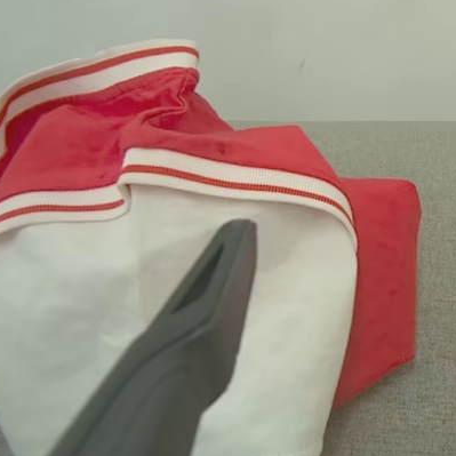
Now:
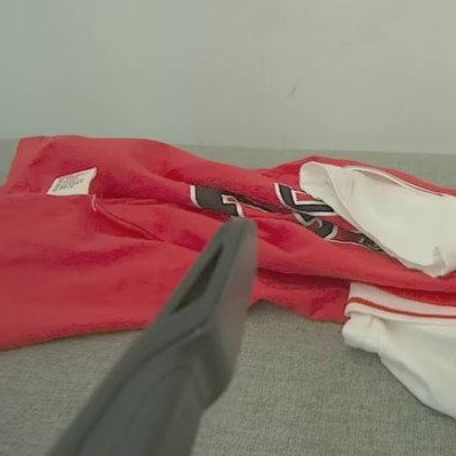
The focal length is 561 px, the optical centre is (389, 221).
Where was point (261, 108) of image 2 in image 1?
[270, 84]
